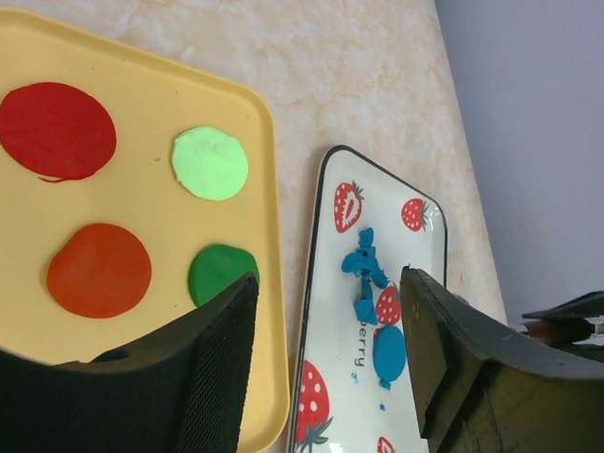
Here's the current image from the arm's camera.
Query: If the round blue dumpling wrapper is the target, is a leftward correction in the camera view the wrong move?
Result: yes
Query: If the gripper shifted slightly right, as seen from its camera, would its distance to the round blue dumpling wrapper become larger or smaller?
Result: smaller
